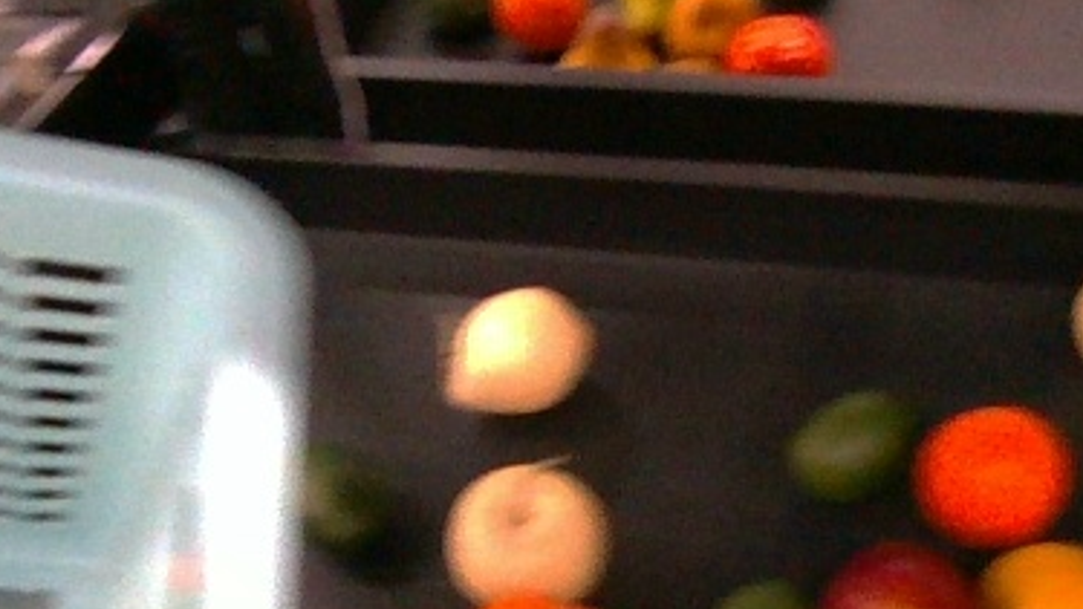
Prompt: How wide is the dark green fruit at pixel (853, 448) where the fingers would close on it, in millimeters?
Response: Around 59 millimeters

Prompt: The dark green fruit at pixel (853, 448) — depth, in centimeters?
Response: Around 68.6 centimeters

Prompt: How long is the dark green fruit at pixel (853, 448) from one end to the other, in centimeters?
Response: Around 8.5 centimeters

